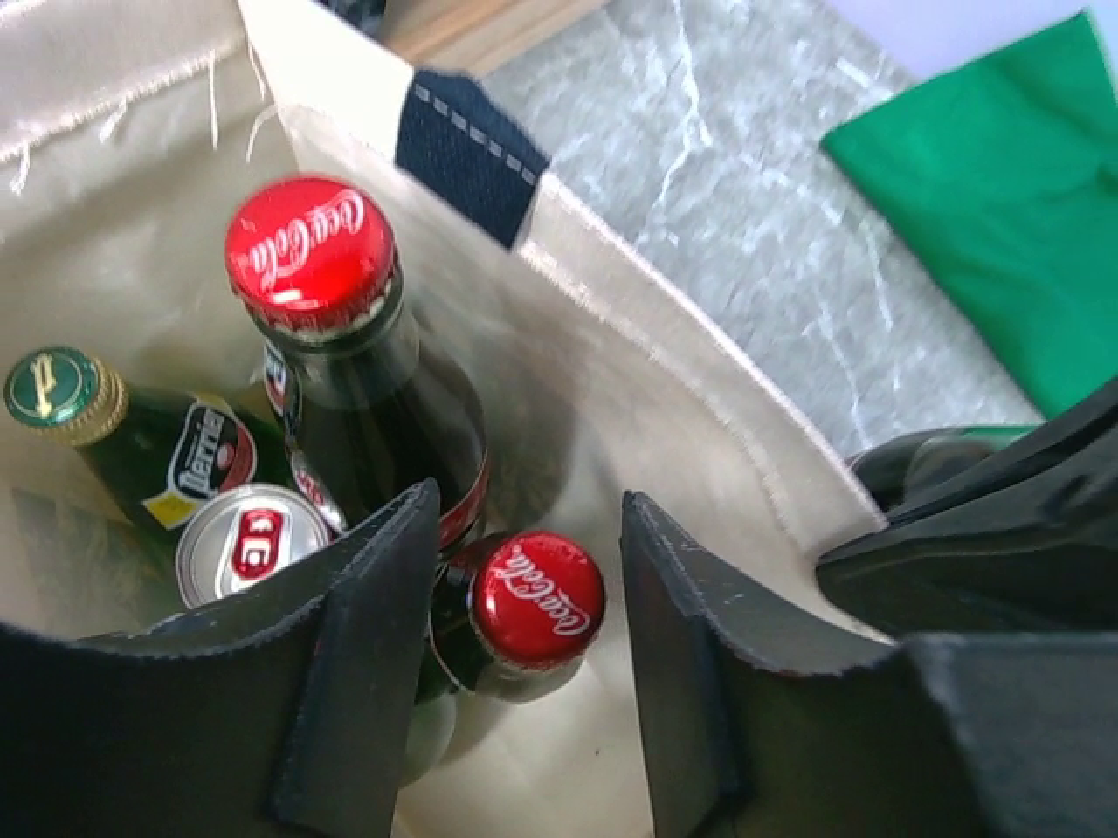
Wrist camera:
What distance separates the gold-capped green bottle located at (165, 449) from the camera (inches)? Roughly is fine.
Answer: about 9 in
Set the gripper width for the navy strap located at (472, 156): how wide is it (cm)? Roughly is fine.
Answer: about 4 cm
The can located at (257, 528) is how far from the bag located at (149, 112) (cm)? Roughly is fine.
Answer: about 13 cm
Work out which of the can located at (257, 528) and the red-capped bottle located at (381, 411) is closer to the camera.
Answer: the red-capped bottle
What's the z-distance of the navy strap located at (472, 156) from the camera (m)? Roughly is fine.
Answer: about 0.16 m
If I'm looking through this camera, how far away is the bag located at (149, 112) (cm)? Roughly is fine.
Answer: about 18 cm
